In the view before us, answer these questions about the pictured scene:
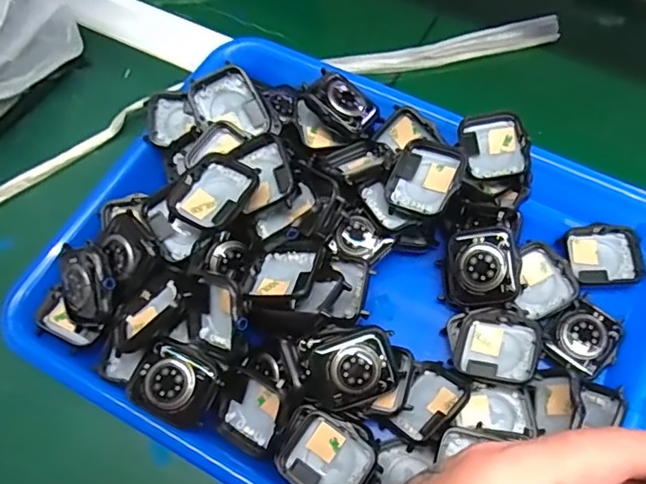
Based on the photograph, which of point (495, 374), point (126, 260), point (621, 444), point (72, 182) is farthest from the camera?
point (72, 182)

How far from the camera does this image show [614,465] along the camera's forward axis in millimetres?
144

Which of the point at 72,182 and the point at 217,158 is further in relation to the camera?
the point at 72,182

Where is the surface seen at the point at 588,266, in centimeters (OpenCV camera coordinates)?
(15.7, 1.5, 29.2)

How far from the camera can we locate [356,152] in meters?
0.32

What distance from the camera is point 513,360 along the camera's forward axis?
0.859ft

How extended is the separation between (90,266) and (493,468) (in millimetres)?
231

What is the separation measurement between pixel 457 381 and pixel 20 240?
302mm

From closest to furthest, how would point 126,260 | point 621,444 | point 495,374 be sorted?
point 621,444 → point 495,374 → point 126,260

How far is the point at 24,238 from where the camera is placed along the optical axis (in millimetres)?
372

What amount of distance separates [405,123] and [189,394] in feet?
0.67

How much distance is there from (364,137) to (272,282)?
110mm

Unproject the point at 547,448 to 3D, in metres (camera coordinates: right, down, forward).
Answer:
(0.070, 0.064, 0.149)

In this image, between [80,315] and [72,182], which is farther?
[72,182]

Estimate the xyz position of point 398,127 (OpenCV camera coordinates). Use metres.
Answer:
(0.049, -0.070, 0.330)

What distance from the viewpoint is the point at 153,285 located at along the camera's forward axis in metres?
0.29

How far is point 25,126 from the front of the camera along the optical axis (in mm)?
404

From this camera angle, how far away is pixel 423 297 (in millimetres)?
304

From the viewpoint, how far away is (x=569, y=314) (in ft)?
0.90

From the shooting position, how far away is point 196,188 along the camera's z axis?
0.29m

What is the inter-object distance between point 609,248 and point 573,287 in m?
0.04

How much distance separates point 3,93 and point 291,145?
0.21 m

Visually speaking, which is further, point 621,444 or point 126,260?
point 126,260
